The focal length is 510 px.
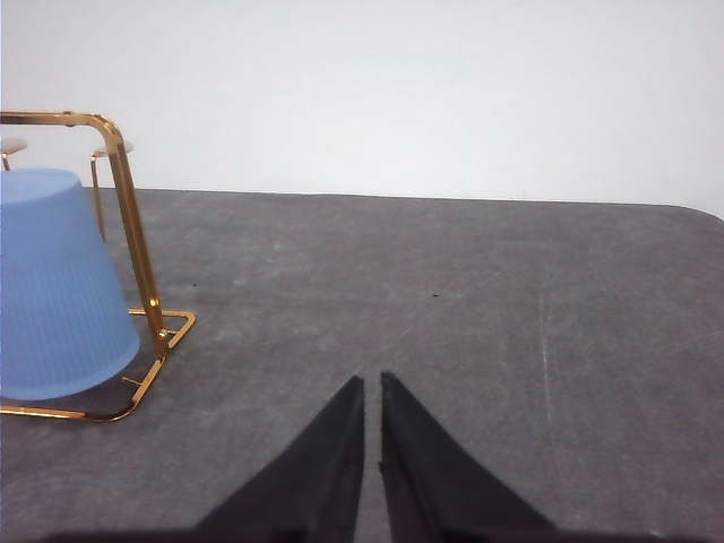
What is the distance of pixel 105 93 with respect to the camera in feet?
2.27

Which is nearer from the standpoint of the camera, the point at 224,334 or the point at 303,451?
the point at 303,451

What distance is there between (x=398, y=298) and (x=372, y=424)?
0.16 metres

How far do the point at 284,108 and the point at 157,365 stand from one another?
43.2cm

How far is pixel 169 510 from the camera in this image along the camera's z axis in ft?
0.85

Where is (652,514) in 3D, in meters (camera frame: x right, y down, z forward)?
(0.142, 0.124, 0.260)

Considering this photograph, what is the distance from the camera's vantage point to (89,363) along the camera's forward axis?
0.28 m

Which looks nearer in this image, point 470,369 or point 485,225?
point 470,369

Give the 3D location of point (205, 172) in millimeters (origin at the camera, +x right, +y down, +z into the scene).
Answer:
(-238, -139, 733)

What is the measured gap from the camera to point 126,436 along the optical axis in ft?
1.00

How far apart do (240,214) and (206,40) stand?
226mm

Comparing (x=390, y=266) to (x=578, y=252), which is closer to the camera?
(x=390, y=266)

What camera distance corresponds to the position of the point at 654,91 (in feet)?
2.11

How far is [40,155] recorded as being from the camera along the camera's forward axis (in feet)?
2.42

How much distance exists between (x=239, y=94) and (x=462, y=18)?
300mm

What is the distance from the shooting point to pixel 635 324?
0.42 metres

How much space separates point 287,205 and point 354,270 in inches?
8.63

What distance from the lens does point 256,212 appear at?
65.7 cm

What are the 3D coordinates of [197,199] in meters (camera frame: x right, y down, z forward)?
(-0.238, -0.096, 0.701)

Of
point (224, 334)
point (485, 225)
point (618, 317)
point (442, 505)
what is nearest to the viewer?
point (442, 505)

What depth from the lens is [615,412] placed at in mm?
328

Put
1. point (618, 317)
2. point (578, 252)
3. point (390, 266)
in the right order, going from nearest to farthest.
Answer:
point (618, 317)
point (390, 266)
point (578, 252)

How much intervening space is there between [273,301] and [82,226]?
20.0 cm
